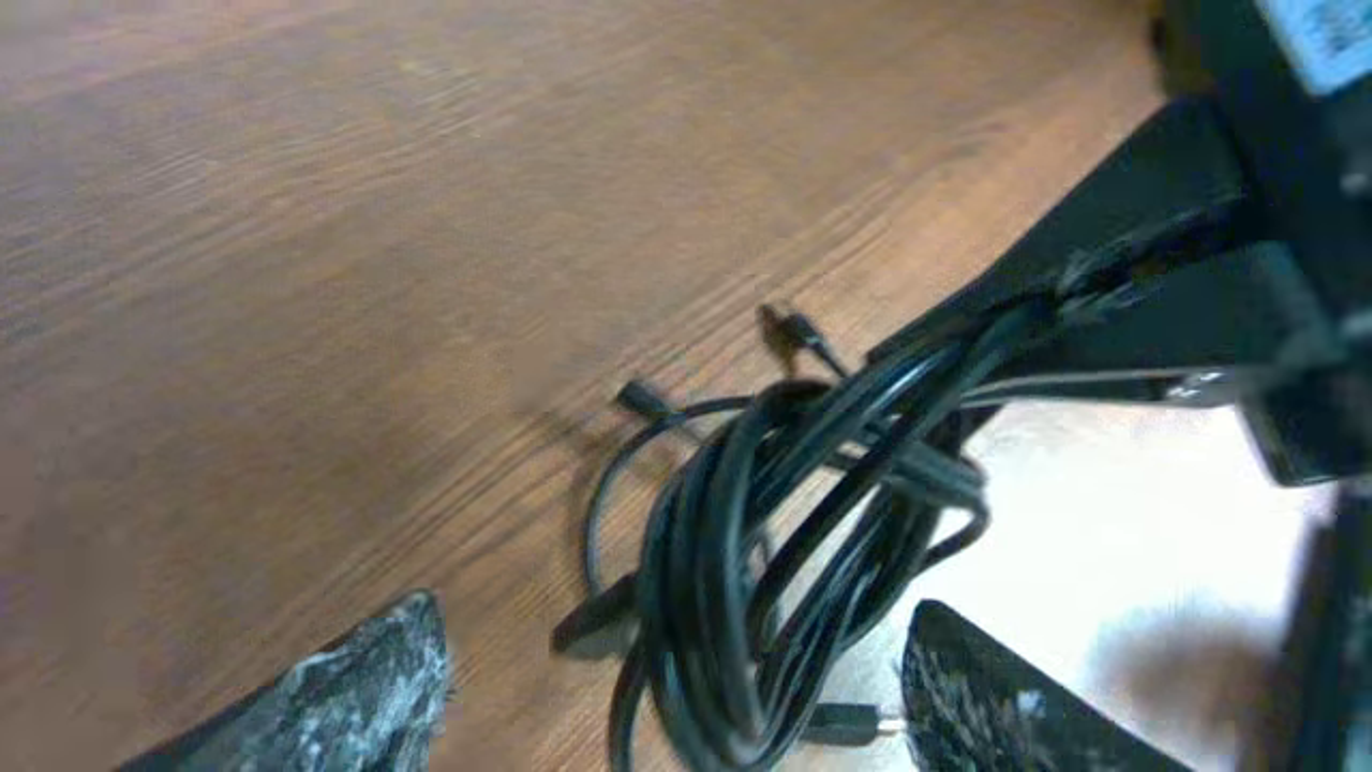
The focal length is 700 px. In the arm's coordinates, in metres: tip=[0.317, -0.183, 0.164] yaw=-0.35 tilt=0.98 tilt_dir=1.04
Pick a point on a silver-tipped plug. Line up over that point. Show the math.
Silver-tipped plug: pixel (852, 721)
Spot straight below the gripper: (640, 658)
Gap right in the picture ~ 0.117 m
Gap up in the picture ~ -0.001 m
Picture right, in the arm's axes = (cos(yaw), sin(yaw)) = (cos(-0.35), sin(-0.35)) = (0.939, -0.343)
Picture up, in the arm's axes = (-sin(yaw), cos(yaw)) = (0.343, 0.939)
Move = gap right * picture right + gap up * picture up = 0.117 * (0.939, -0.343) + (-0.001) * (0.343, 0.939) = (0.110, -0.041) m
Goal = tip + move = (0.317, -0.183) + (0.110, -0.041) = (0.427, -0.224) m
Distance to move = sqrt(0.110**2 + (-0.041)**2) = 0.117 m
Lined up before the move (within 0.02 m)? 0.117 >= 0.02, so no
